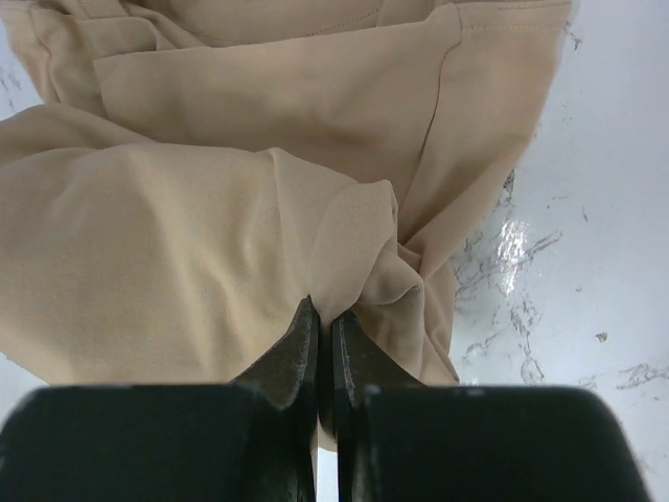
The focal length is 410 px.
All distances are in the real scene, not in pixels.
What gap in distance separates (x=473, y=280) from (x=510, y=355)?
47mm

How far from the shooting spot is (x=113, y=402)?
34 mm

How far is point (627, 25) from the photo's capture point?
17.2 cm

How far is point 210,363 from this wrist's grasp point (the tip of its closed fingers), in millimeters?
55

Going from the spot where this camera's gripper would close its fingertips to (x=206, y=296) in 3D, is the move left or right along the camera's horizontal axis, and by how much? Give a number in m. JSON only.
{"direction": "left", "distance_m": 0.048}

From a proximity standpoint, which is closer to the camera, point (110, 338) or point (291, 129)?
point (110, 338)

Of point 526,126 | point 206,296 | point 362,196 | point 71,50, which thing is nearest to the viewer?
point 362,196

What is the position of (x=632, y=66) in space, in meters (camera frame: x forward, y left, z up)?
(0.175, -0.130, 0.080)

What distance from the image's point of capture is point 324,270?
128mm

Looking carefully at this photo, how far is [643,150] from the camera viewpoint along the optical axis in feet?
0.59

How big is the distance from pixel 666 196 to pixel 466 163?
90 mm

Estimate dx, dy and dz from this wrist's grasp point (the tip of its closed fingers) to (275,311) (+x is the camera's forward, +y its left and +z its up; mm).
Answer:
(8, 20, -2)

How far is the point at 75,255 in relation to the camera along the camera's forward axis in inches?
6.29

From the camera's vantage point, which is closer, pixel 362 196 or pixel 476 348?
pixel 362 196

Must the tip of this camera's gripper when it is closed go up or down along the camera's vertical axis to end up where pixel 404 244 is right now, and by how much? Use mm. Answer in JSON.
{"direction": "up", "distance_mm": 25}

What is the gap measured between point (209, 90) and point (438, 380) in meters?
0.18

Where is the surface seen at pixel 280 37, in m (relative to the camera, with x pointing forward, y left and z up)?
(0.215, 0.027, 0.113)

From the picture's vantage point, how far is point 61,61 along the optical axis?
0.713 feet

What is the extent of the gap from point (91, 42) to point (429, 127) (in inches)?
7.19

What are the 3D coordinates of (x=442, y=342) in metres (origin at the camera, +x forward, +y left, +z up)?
(0.201, -0.054, -0.045)

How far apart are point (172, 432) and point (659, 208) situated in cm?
22.5

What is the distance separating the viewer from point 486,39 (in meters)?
0.17

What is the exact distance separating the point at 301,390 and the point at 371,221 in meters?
0.07

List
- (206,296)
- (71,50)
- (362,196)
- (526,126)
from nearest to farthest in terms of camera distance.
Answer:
1. (362,196)
2. (206,296)
3. (526,126)
4. (71,50)

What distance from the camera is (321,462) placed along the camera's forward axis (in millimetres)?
278

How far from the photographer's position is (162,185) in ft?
0.54
